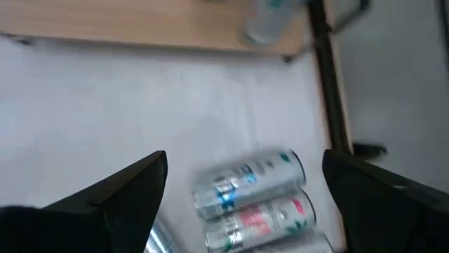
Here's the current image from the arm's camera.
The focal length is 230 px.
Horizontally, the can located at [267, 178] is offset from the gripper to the right.
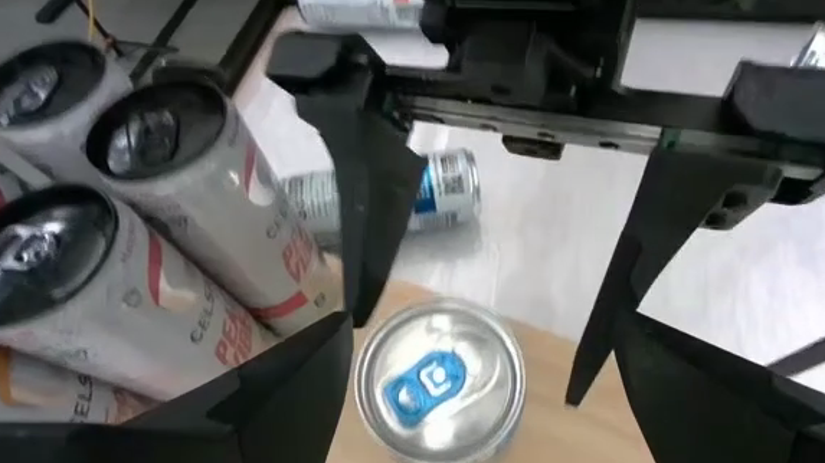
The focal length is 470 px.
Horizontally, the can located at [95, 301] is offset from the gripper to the left.
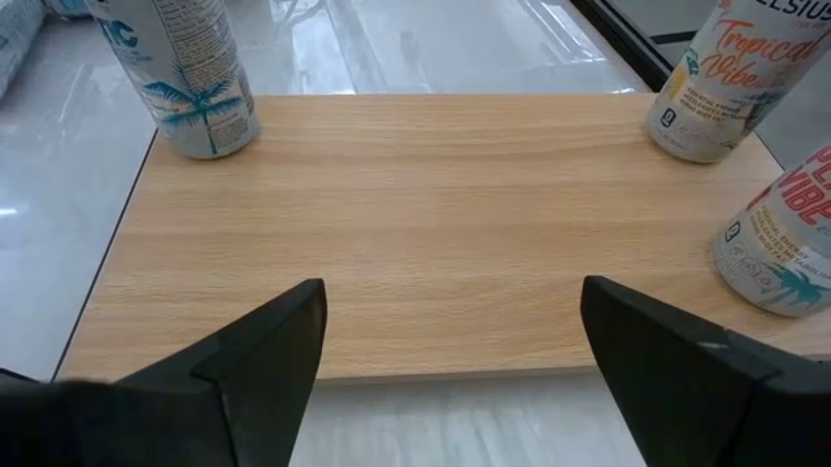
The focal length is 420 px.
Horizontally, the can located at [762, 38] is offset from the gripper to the right.
